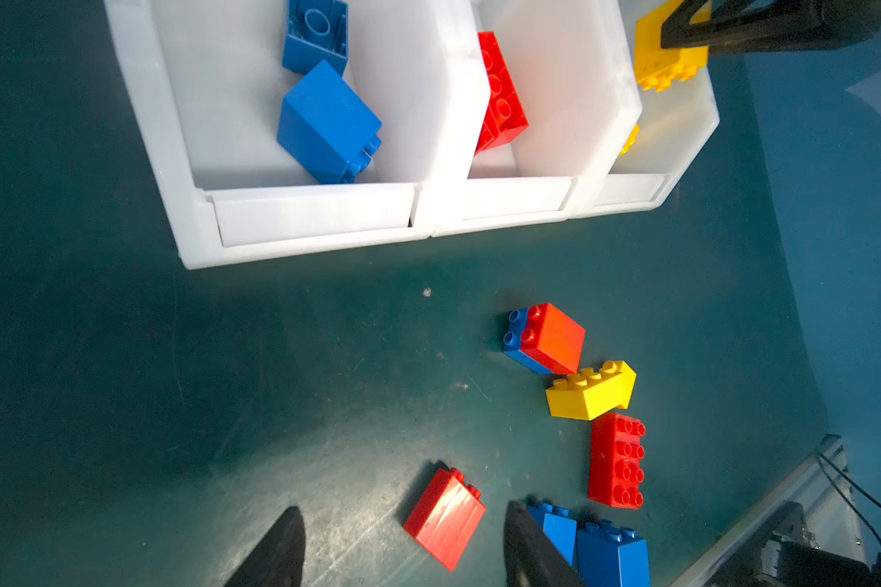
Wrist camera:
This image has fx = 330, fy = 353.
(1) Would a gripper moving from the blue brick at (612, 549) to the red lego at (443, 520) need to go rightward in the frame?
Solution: no
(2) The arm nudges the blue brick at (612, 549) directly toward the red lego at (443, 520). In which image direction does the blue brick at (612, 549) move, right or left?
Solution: left
